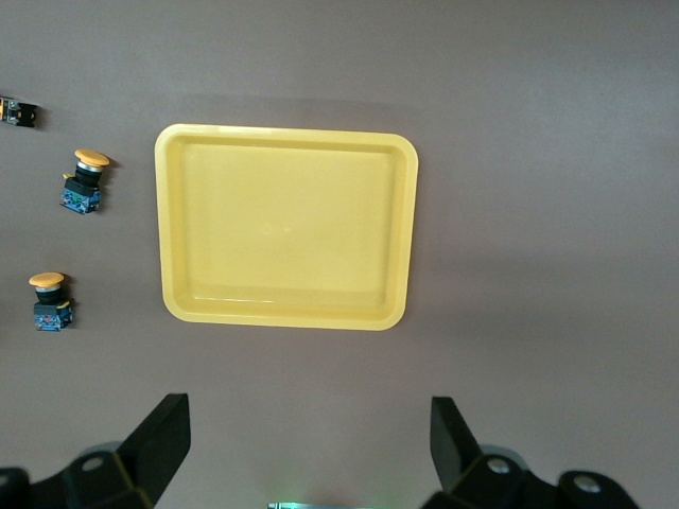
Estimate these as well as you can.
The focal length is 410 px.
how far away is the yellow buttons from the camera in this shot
56.7 cm.
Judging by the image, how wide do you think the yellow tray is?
The yellow tray: about 33.4 cm.
